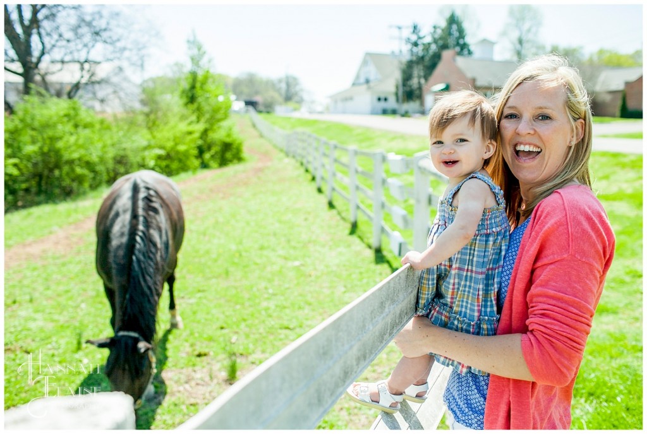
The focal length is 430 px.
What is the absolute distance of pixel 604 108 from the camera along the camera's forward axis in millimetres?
31109

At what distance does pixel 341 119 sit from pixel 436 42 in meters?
15.6

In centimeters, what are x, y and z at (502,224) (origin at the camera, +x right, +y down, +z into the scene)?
(60, 3, 145)

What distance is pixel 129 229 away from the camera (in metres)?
3.77

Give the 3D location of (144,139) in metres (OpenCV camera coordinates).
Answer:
(-6.97, -3.00, 16.78)

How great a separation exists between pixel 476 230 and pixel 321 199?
889 centimetres

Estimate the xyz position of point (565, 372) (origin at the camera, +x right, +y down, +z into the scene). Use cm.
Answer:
(62, 40, 111)

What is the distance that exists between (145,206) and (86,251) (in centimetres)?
430

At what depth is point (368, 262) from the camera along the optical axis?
5977mm

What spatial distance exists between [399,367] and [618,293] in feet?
13.9

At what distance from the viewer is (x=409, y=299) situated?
1.37 meters

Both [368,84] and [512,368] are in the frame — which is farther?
[368,84]

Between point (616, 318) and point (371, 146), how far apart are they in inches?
504

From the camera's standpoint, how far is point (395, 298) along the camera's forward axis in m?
1.23

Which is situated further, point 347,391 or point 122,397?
point 347,391

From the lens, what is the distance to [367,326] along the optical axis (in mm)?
1044

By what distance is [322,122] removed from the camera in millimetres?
32750

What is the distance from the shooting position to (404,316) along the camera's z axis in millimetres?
1342

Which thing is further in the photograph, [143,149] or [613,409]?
[143,149]

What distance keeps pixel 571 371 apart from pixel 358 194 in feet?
28.3

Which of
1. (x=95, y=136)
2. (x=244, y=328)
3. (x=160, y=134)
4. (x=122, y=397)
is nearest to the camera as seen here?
(x=122, y=397)

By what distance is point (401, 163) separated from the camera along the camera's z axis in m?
4.98

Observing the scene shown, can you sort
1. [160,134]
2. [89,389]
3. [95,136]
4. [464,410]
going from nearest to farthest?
[464,410] < [89,389] < [95,136] < [160,134]
